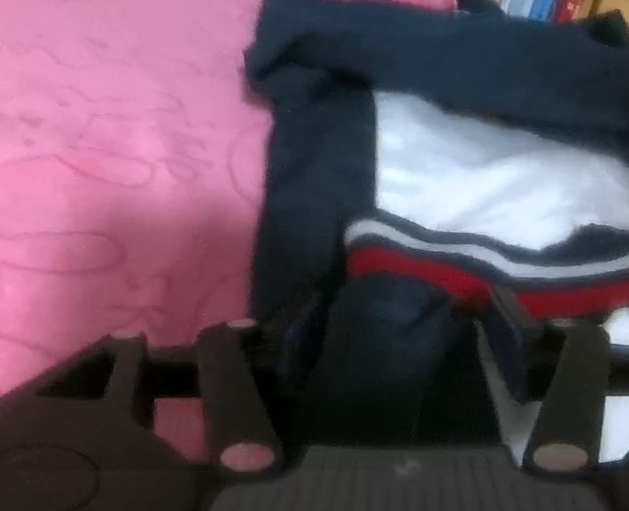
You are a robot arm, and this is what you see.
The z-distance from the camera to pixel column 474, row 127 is 26 cm.
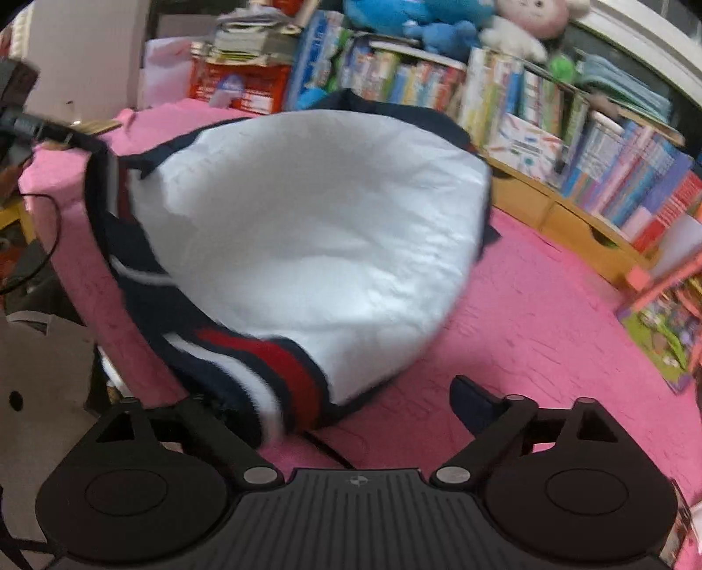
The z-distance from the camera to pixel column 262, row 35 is 53 cm.
